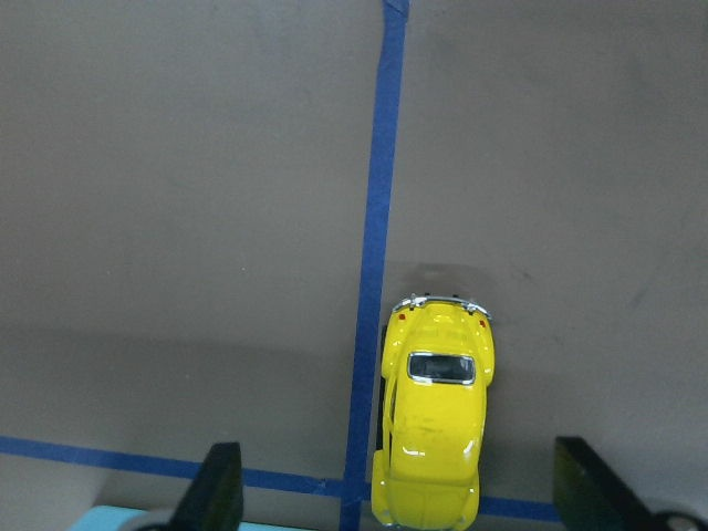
<question>Which way is the car near (438, 342), left or right of the gripper jaws?</question>
<answer>right</answer>
<question>How far must the jaws travel forward to reach the level of the car near (438, 342)?</question>
<answer>45 mm</answer>
